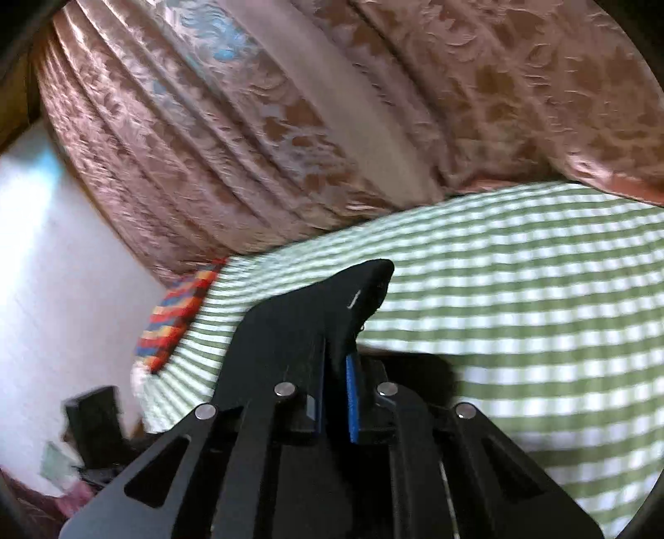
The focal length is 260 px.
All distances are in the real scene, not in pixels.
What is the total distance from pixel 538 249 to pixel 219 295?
73.1cm

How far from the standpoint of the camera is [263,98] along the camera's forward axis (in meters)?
0.315

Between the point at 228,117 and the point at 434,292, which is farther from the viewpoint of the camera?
the point at 228,117

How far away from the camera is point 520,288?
0.207 m

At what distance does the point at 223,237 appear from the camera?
0.668m

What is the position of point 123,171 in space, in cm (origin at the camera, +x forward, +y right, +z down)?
(56.8, -67.4, -34.7)

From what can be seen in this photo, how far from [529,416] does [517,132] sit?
348mm

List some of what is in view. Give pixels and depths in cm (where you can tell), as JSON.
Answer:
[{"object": "pants", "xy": [332, 315]}, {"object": "striped coloured cushion", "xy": [174, 324], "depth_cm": 61.8}]

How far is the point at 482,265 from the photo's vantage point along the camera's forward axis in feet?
0.842

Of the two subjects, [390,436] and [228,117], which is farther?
[228,117]

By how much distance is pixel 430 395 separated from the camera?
191 mm

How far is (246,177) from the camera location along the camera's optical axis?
46.7cm

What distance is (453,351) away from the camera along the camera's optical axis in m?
0.210

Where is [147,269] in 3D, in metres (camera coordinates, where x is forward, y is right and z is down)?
(1.610, -1.431, -0.066)

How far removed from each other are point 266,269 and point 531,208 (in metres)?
0.561

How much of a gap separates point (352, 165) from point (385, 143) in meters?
0.077

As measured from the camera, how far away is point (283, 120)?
1.128ft

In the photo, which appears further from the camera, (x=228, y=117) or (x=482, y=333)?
(x=228, y=117)
